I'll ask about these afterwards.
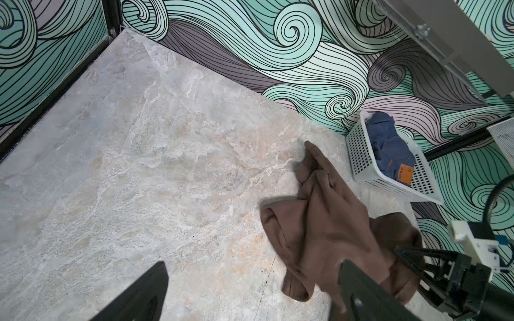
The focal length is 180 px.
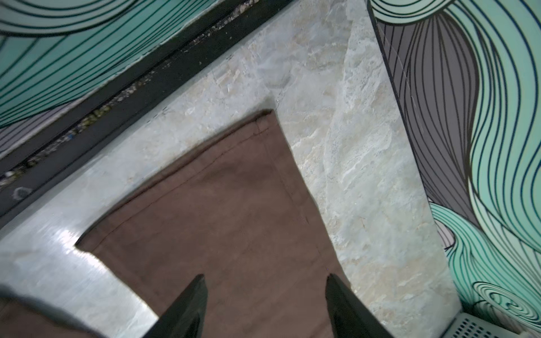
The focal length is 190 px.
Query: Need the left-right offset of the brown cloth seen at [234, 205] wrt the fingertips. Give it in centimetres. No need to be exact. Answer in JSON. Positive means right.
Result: {"right_cm": -3}
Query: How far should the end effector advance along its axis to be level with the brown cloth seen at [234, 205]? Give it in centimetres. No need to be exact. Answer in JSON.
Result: {"answer_cm": 12}
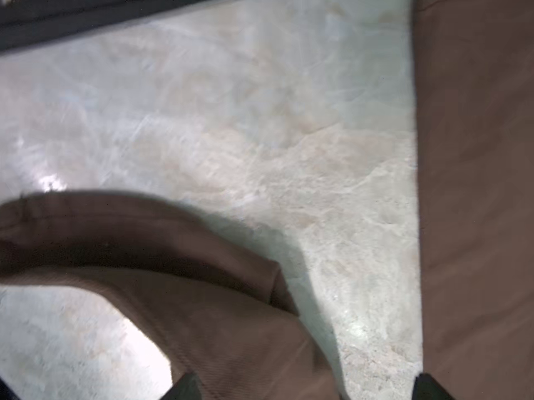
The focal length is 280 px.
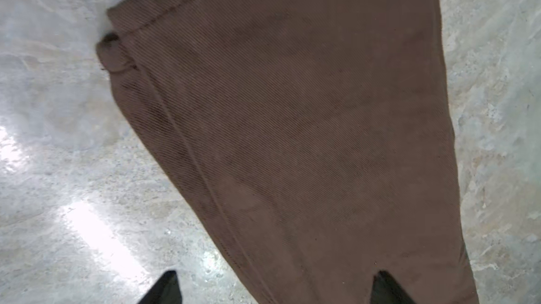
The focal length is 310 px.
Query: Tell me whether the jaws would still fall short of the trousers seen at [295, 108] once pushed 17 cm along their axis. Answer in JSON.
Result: {"answer": false}
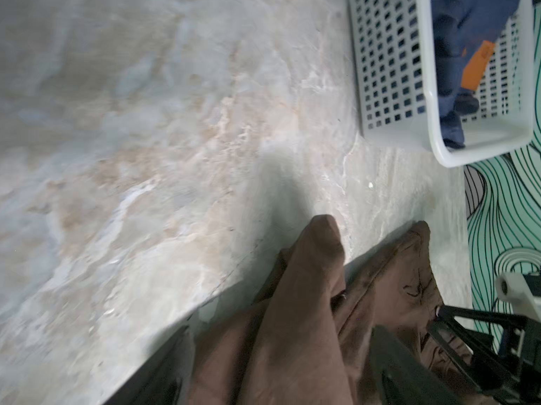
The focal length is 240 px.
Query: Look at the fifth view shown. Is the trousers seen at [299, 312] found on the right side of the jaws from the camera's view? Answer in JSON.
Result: {"answer": true}
